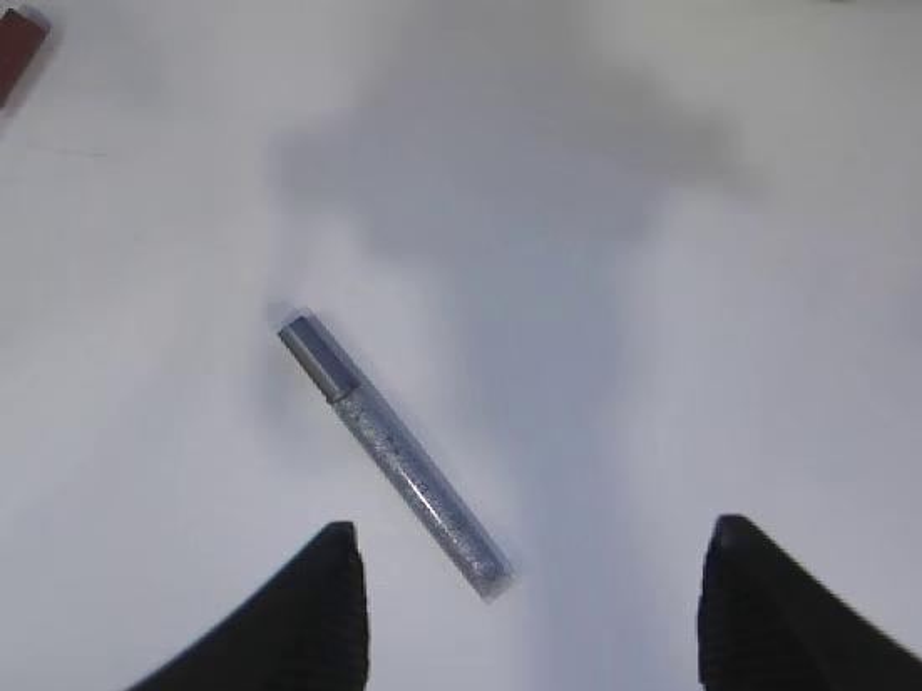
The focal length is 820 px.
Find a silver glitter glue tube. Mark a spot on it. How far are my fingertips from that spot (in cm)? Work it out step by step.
Where the fingertips would meet: at (531, 543), depth ~ 12.1 cm
Silver glitter glue tube: at (394, 457), depth ~ 30.4 cm
Ahead = object depth - fingertip depth = 30.4 - 12.1 = 18.3 cm
Right of the fingertips ~ -5.2 cm
Down from the fingertips ~ 0.7 cm
Distance = sqrt(ahead**2 + right**2 + down**2) = sqrt(18.3**2 + (-5.2)**2 + 0.7**2) = 19.0 cm
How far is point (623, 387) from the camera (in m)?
0.325
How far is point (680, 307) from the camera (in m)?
0.325
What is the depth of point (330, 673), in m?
0.099
